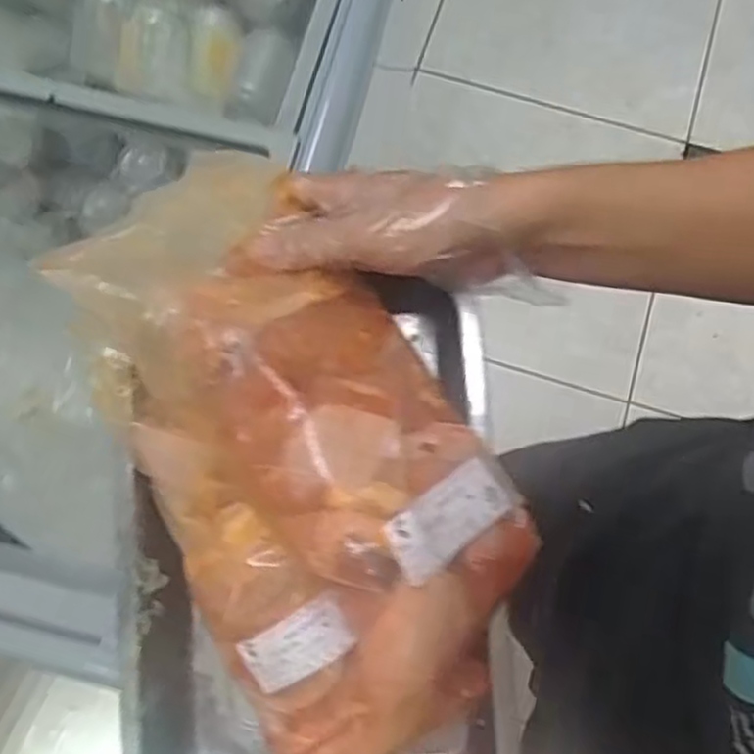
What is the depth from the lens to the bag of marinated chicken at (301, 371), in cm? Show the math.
Opposite edges: (144, 195), (437, 573)
True span parallel to the image plane ≈ 24.2 cm
Apparent span = √((437 - 144)² + (573 - 195)²) = 478 px
Focal length ≈ 770 px
Distance from the camera = focal length · true span / apparent span = 770 · 24.2 / 478 = 39.0 cm
